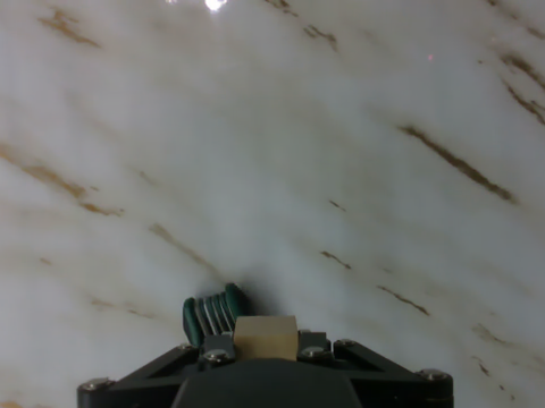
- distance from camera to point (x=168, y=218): 33.7 cm
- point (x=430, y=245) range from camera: 33.7 cm
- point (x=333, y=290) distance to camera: 34.0 cm
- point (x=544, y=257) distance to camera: 33.7 cm
